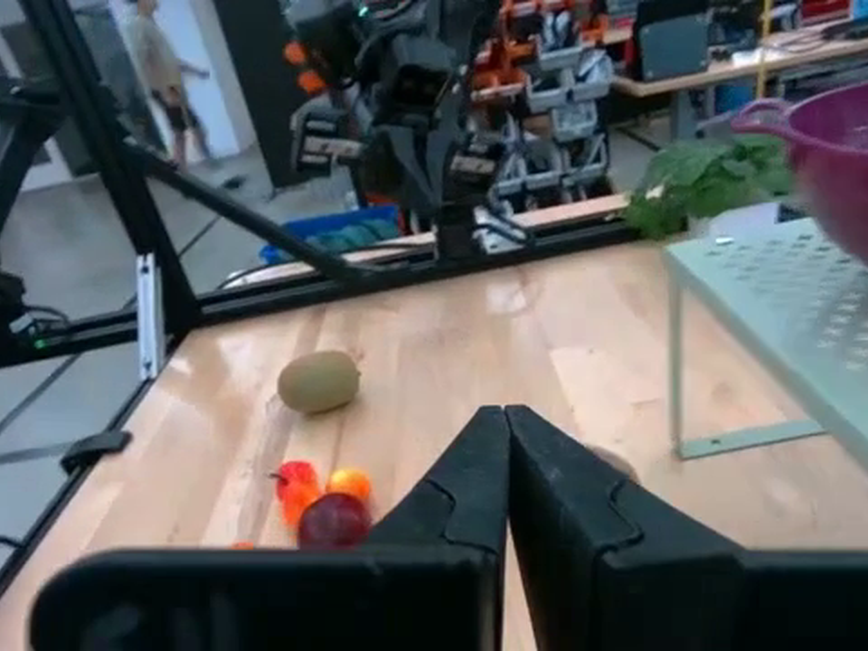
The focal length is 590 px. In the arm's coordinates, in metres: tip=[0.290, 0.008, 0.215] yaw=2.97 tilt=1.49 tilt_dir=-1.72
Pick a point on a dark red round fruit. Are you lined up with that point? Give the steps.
Dark red round fruit: pixel (335, 518)
Spot straight below the gripper: below the image
Error right in the image ≈ -0.112 m
Error up in the image ≈ 0.173 m
Image right, in the arm's axes = (cos(yaw), sin(yaw)) = (cos(2.97), sin(2.97)) = (-0.985, 0.171)
Image up, in the arm's axes = (-sin(yaw), cos(yaw)) = (-0.171, -0.985)
Move = error right × image right + error up × image up = -0.112 × (-0.985, 0.171) + 0.173 × (-0.171, -0.985) = (0.081, -0.190) m
Target = tip + move = (0.290, 0.008) + (0.081, -0.190) = (0.371, -0.182) m
Length of the move = √(0.081² + (-0.190)²) = 0.207 m
Lined up (within 0.02 m)? 0.207 ≥ 0.02, so no
